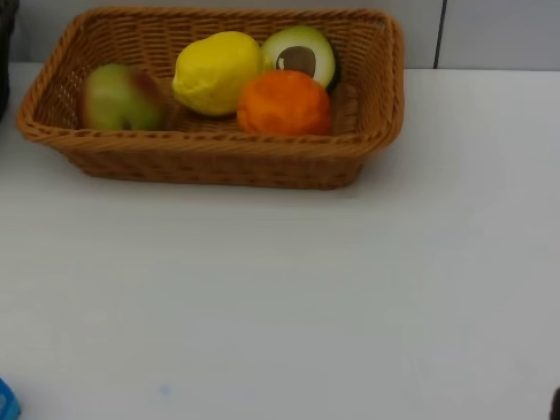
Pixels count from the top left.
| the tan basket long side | 11.6 inches |
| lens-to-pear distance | 20.8 inches |
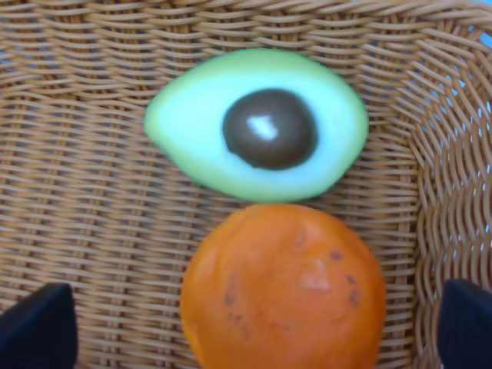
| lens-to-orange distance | 6.0 inches |
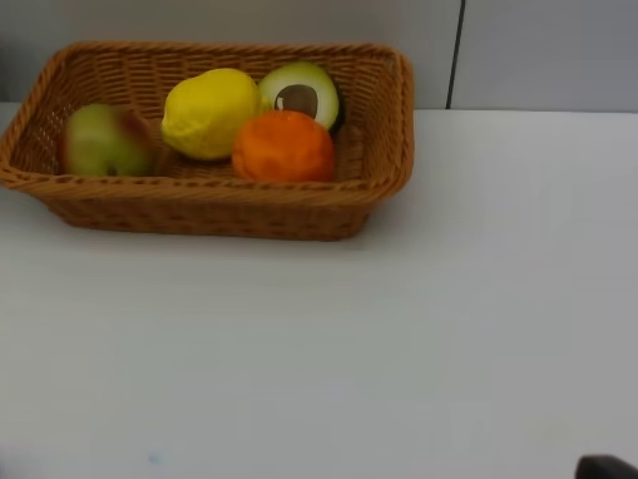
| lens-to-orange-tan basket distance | 20.7 inches |
